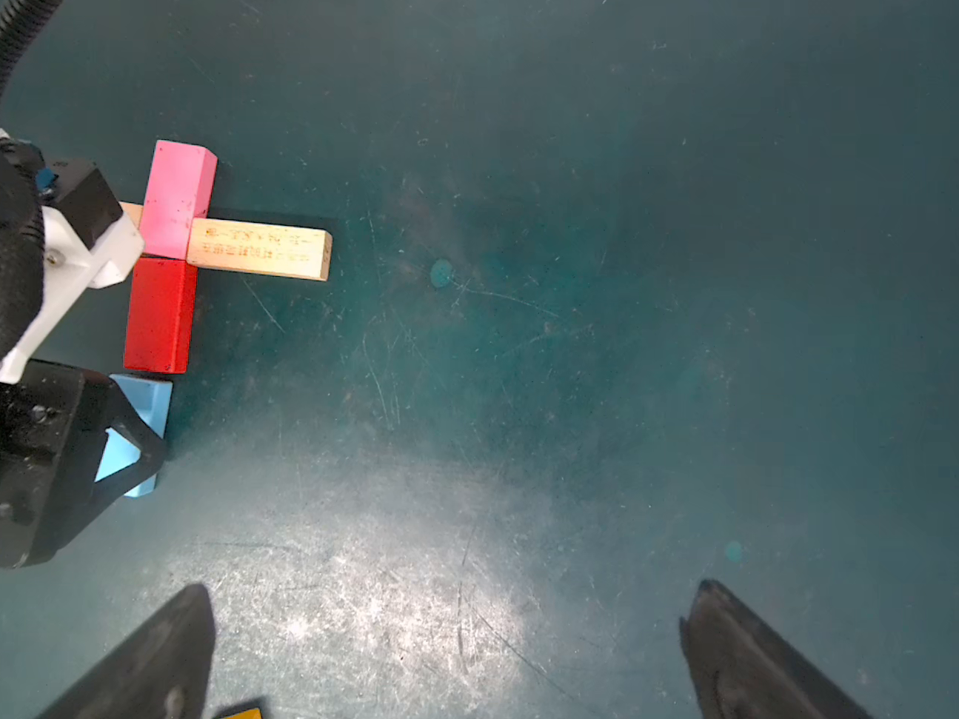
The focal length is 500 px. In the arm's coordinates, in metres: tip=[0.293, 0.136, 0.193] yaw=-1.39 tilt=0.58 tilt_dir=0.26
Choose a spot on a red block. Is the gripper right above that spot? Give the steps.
Red block: pixel (164, 278)
Where the gripper would land: (452, 473)
Offset right in the picture ≈ -0.163 m
Offset up in the picture ≈ 0.100 m
Picture right, in the arm's axes = (cos(yaw), sin(yaw)) = (cos(-1.39), sin(-1.39)) = (0.180, -0.984)
Picture up, in the arm's axes = (-sin(yaw), cos(yaw)) = (0.984, 0.180)
Move = offset right * picture right + offset up * picture up = -0.163 * (0.180, -0.984) + 0.100 * (0.984, 0.180) = (0.069, 0.178) m
Target = tip + move = (0.293, 0.136) + (0.069, 0.178) = (0.362, 0.314) m
Length of the move = sqrt(0.069^2 + 0.178^2) = 0.191 m
Lined up (within 0.02 m)? 0.191 >= 0.02, so no
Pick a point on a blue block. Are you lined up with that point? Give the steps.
Blue block: pixel (149, 395)
Where the gripper would land: (452, 473)
Offset right in the picture ≈ -0.169 m
Offset up in the picture ≈ 0.039 m
Picture right, in the arm's axes = (cos(yaw), sin(yaw)) = (cos(-1.39), sin(-1.39)) = (0.180, -0.984)
Picture up, in the arm's axes = (-sin(yaw), cos(yaw)) = (0.984, 0.180)
Move = offset right * picture right + offset up * picture up = -0.169 * (0.180, -0.984) + 0.039 * (0.984, 0.180) = (0.008, 0.173) m
Target = tip + move = (0.293, 0.136) + (0.008, 0.173) = (0.301, 0.309) m
Length of the move = sqrt(0.008^2 + 0.173^2) = 0.173 m
Lined up (within 0.02 m)? 0.173 >= 0.02, so no
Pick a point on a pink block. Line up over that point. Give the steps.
Pink block: pixel (184, 166)
Where the gripper would land: (452, 473)
Offset right in the picture ≈ -0.154 m
Offset up in the picture ≈ 0.159 m
Picture right, in the arm's axes = (cos(yaw), sin(yaw)) = (cos(-1.39), sin(-1.39)) = (0.180, -0.984)
Picture up, in the arm's axes = (-sin(yaw), cos(yaw)) = (0.984, 0.180)
Move = offset right * picture right + offset up * picture up = -0.154 * (0.180, -0.984) + 0.159 * (0.984, 0.180) = (0.129, 0.180) m
Target = tip + move = (0.293, 0.136) + (0.129, 0.180) = (0.422, 0.316) m
Length of the move = sqrt(0.129^2 + 0.180^2) = 0.221 m
Already lined up (within 0.02 m)? 0.221 >= 0.02, so no
